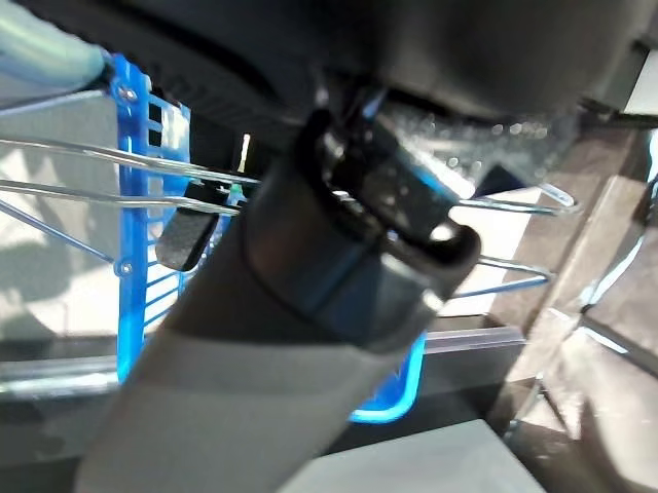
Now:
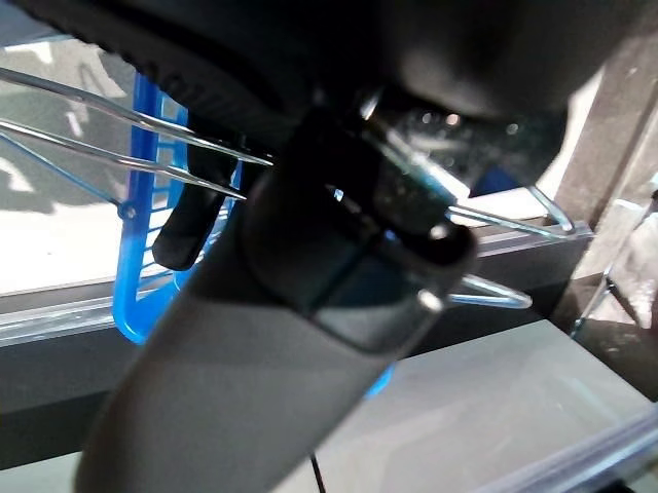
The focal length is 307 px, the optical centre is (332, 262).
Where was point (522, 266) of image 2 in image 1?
[458, 366]
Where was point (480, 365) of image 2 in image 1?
[410, 468]
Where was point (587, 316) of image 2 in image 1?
[521, 418]
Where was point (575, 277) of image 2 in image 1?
[509, 380]
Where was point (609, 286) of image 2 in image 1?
[542, 390]
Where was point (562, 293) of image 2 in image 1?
[497, 394]
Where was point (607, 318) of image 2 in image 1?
[539, 423]
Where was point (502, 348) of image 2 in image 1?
[435, 450]
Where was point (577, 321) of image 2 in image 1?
[512, 423]
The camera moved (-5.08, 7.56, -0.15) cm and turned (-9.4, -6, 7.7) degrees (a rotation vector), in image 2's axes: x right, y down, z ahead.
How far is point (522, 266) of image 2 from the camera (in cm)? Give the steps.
Match in image 1: (458, 366)
Lens distortion: small
Without the rotation = (458, 366) rotated by (9.4, 6, -7.7) degrees = (502, 296)
Parallax in y = 296 - 266 = 30 px
Pixels from centre = 296 - 262 = 34 px
Depth = (focal length * move down - pixels from centre * move ahead) / parallax = (307 * 7.56 - 34 * (-0.15)) / 30 = (2320.92 - (-5.1)) / 30 = 2326.02 / 30 = 77.5 cm
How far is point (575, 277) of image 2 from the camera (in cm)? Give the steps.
Match in image 1: (509, 380)
Lens distortion: small
Without the rotation = (509, 380) rotated by (9.4, 6, -7.7) degrees = (557, 304)
Parallax in y = 304 - 277 = 27 px
Pixels from centre = 304 - 262 = 42 px
Depth = (focal length * move down - pixels from centre * move ahead) / parallax = (307 * 7.56 - 42 * (-0.15)) / 27 = (2320.92 - (-6.3)) / 27 = 2327.22 / 27 = 86.2 cm
